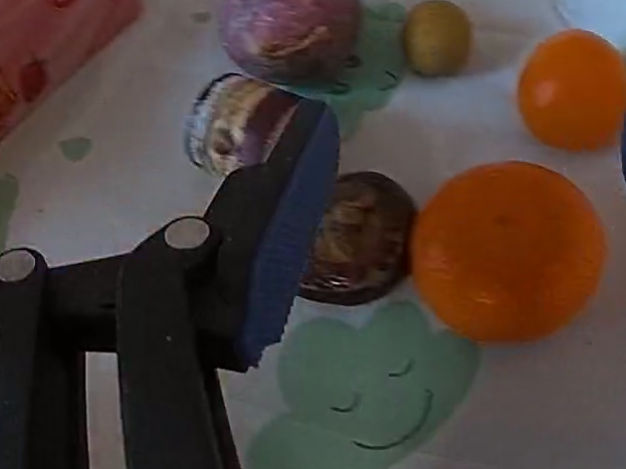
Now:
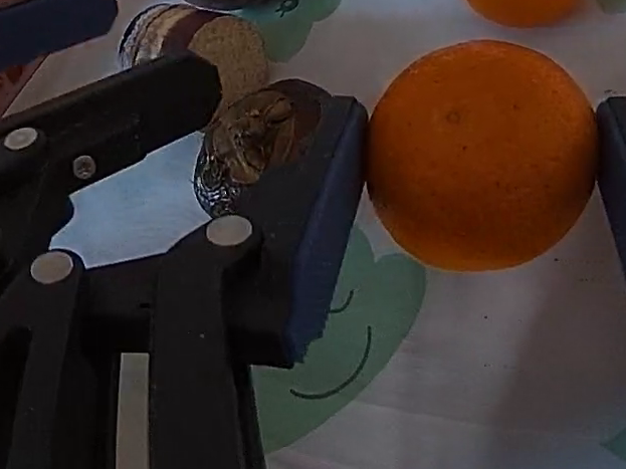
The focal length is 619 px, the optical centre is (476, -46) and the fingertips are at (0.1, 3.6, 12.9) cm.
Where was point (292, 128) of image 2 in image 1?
[378, 219]
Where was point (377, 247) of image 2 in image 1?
[433, 323]
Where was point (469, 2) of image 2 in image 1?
[527, 126]
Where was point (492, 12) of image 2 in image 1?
[546, 138]
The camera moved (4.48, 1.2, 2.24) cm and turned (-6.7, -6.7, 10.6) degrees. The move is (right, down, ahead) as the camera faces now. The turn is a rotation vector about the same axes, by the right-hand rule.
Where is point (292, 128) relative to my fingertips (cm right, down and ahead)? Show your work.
Same point in image 1: (378, 219)
Lens distortion: significant, but it mostly cancels in the depth
With the camera's turn undone = (378, 219) rotated by (6.7, 6.7, -10.6) degrees = (495, 142)
Disparity in x = 495 − 292 = 203 px
Pixels from centre = 495 − 476 = 19 px
Depth = (focal length × move right − pixels from centre × move ahead) / disparity = (619 × 4.48 − 19 × 2.24) / 203 = (2773.12 − 42.56) / 203 = 2730.56 / 203 = 13.5 cm
Right of the camera ≈ -4.2 cm
Down from the camera ≈ 4.0 cm
From the fingertips = (right, down, depth) − fingertips = (-4.2, 4.0, 13.5) − (0.1, 3.6, 12.9) = (-4.3, 0.4, 0.6) cm
Between the fingers? maybe
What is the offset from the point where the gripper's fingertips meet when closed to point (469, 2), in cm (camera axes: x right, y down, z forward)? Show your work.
Same point in image 1: (527, 126)
Lens distortion: small
With the camera's turn undone = (527, 126) rotated by (6.7, 6.7, -10.6) degrees = (623, 34)
Disparity in x = 623 − 469 = 154 px
Pixels from centre = 623 − 476 = 147 px
Depth = (focal length × move right − pixels from centre × move ahead) / disparity = (619 × 4.48 − 147 × 2.24) / 154 = (2773.12 − 329.28) / 154 = 2443.84 / 154 = 15.9 cm
Right of the camera = (x − centre x) × depth / focal length = (469 − 476) × 15.9 / 619 = -0.2 cm
Down from the camera = (y − centre y) × depth / focal length = (2 − (-46)) × 15.9 / 619 = 1.2 cm
From the fingertips = (right, down, depth) − fingertips = (-0.2, 1.2, 15.9) − (0.1, 3.6, 12.9) = (-0.3, -2.4, 3.0) cm
Between the fingers? no
